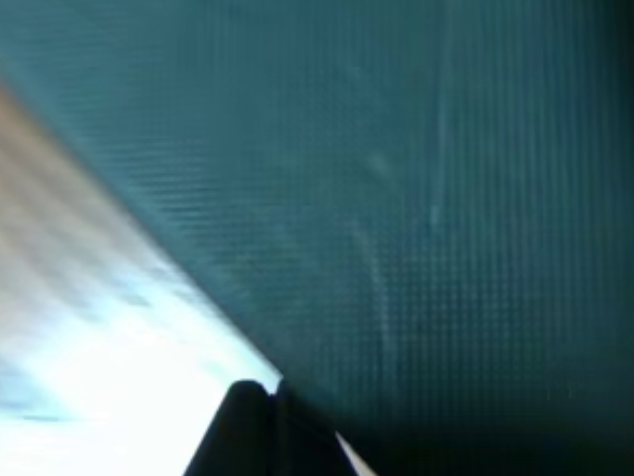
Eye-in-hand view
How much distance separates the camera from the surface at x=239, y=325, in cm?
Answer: 16.3
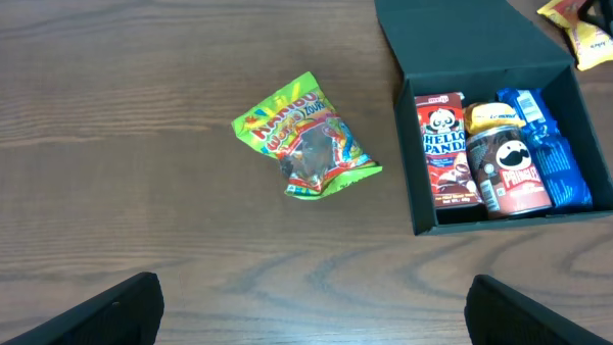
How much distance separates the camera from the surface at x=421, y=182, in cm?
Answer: 38.2
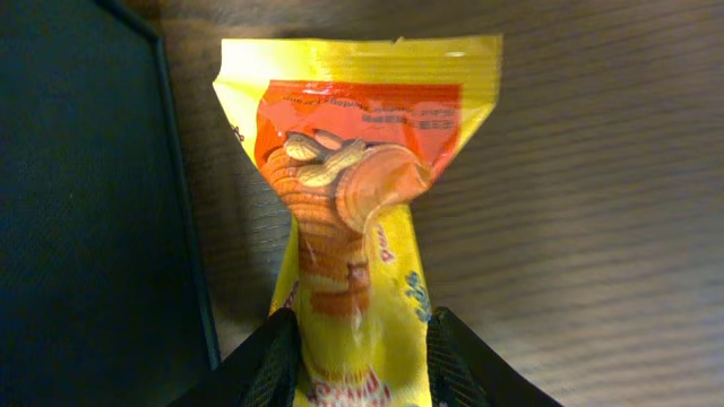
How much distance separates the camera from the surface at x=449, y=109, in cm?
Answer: 8.8
